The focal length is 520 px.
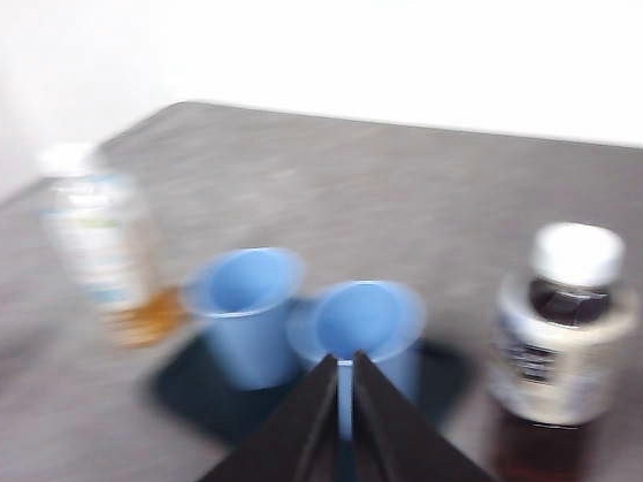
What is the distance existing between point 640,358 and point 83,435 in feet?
1.581

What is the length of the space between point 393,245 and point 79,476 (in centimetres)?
37.5

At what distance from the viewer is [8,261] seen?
0.706 m

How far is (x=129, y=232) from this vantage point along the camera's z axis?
0.477 meters

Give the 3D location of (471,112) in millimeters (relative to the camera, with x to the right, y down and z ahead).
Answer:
(223, -192, 768)

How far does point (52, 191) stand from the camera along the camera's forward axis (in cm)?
84.9

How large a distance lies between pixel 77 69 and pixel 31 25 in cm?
12.7

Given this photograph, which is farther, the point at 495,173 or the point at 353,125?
the point at 353,125

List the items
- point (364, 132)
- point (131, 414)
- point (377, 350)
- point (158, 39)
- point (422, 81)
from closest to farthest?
point (377, 350) → point (131, 414) → point (422, 81) → point (364, 132) → point (158, 39)

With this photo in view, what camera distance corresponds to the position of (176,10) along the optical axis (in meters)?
0.949

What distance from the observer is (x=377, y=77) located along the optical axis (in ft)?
2.681

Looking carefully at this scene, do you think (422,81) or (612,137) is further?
(422,81)

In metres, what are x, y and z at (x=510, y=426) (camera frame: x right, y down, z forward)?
(0.117, 0.115, 0.318)

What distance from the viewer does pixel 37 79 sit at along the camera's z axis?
1240mm

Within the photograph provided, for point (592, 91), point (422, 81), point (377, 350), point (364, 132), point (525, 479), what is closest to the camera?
point (525, 479)

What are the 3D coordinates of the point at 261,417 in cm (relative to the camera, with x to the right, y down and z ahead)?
(-5.1, 15.0, 44.2)

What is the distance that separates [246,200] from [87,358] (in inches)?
11.42

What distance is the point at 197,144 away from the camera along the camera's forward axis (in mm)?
898

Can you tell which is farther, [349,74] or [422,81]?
[349,74]

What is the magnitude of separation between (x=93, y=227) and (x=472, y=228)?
39.6 cm

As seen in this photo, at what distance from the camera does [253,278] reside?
46.2 cm

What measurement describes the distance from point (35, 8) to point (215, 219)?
77.6cm

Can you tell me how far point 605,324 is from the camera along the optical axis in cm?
25.2
